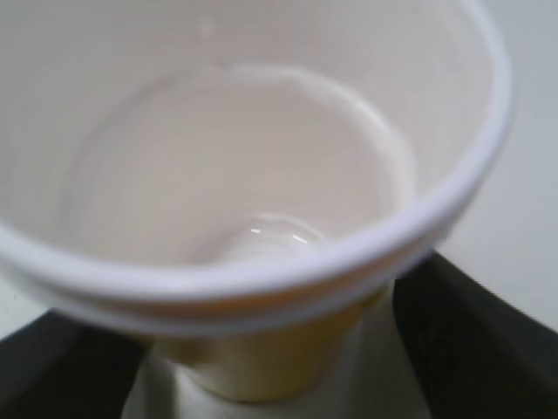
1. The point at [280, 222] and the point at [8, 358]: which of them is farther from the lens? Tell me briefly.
The point at [280, 222] is more distant.
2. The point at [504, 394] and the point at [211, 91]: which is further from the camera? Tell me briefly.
It would be the point at [211, 91].
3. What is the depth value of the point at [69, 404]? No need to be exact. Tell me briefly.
0.07 m or so.
